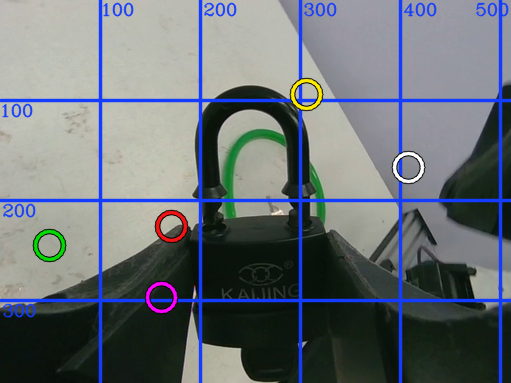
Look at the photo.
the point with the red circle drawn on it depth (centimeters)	37
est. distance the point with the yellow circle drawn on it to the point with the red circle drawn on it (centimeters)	40
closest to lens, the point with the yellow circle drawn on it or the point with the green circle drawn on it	point with the green circle drawn on it
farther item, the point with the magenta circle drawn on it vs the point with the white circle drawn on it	point with the white circle drawn on it
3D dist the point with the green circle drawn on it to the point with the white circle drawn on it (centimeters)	67
